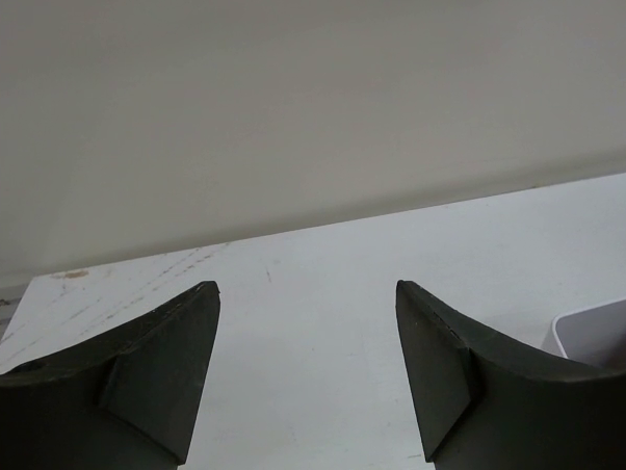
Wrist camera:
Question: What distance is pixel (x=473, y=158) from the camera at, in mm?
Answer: 476 millimeters

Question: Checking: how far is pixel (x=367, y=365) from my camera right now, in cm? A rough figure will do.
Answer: 36 centimeters

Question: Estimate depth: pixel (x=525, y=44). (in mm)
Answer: 383 millimeters

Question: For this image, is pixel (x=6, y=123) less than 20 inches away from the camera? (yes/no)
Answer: Yes

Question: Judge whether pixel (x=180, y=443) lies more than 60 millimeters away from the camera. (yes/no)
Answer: Yes

